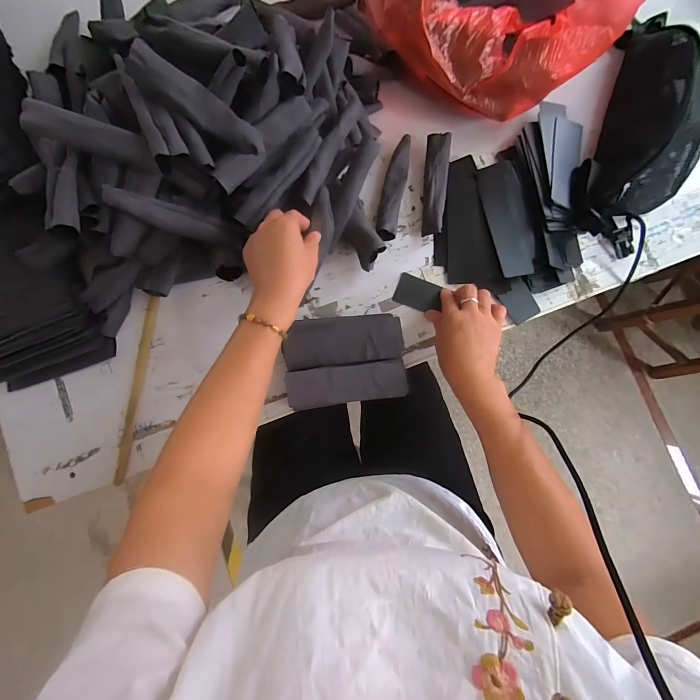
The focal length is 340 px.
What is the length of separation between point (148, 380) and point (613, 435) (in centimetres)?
148.0

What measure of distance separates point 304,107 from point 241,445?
1.319ft

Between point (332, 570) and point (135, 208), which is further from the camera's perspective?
point (135, 208)

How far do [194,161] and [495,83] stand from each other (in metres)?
0.388

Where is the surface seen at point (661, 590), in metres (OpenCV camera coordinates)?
(1.004, 0.774, 1.107)

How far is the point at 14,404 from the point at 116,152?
369 mm

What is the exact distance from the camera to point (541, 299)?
0.501 metres

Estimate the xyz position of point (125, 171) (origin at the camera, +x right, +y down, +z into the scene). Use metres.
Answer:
(-0.255, -0.203, 0.390)

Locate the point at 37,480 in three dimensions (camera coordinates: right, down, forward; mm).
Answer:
(-416, 174, 459)

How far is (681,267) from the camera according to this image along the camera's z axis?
1112 mm

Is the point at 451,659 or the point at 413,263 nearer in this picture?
the point at 451,659

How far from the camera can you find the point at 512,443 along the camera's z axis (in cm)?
38.2

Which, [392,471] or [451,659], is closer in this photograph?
[451,659]

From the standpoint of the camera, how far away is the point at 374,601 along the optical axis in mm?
227

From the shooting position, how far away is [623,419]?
126.4 cm

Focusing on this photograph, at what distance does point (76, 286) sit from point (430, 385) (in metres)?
0.544

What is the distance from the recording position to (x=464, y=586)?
0.761 feet

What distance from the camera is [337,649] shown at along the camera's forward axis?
0.655ft

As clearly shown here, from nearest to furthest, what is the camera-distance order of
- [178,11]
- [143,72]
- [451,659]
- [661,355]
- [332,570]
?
1. [451,659]
2. [332,570]
3. [143,72]
4. [178,11]
5. [661,355]

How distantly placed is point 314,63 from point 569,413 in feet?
4.350

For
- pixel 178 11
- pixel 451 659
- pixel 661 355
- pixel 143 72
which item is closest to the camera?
pixel 451 659

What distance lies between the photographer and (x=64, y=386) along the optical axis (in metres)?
0.475

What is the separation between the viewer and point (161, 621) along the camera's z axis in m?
0.209
